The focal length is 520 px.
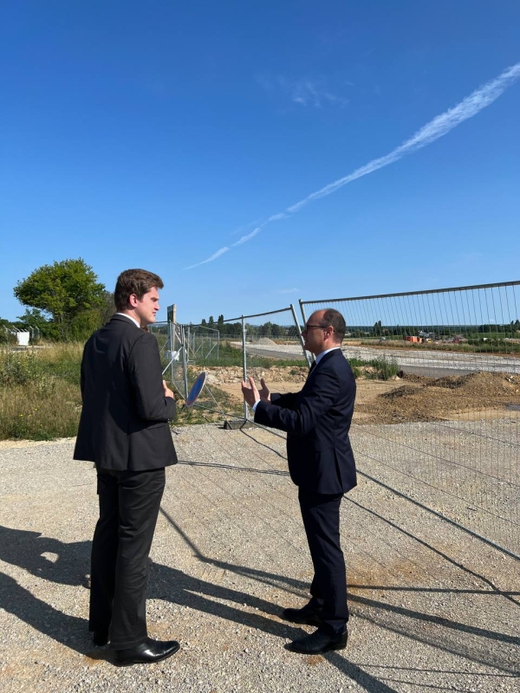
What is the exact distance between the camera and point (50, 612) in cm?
355

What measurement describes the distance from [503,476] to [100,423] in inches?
214

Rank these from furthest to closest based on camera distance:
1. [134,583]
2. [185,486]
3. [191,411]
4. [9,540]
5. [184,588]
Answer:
[191,411] > [185,486] > [9,540] > [184,588] > [134,583]

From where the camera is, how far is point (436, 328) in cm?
453

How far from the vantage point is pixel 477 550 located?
4547 mm

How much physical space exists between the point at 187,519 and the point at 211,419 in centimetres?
580

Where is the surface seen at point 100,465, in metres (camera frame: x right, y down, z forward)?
(-0.88, 0.66, 2.89)

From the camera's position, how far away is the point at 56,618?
11.4 ft

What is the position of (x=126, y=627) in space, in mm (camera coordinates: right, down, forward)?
(-747, 1570, 2930)

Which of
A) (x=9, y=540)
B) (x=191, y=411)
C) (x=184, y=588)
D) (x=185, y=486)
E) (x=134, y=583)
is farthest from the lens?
(x=191, y=411)

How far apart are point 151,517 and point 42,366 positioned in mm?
13040

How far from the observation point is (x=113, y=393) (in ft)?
9.50

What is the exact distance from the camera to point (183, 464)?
298 inches

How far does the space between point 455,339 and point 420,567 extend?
6.11ft

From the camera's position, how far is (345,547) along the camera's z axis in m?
4.58

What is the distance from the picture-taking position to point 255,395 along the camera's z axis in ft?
10.2

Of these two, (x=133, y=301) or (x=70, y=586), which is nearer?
(x=133, y=301)

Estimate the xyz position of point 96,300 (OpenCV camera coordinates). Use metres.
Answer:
(-15.05, -4.27, 48.34)

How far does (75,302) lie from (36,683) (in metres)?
48.7

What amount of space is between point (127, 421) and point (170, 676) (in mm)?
1402

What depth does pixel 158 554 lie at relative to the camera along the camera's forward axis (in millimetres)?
4426

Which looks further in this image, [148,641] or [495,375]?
[495,375]

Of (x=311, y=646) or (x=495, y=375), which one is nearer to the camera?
(x=311, y=646)
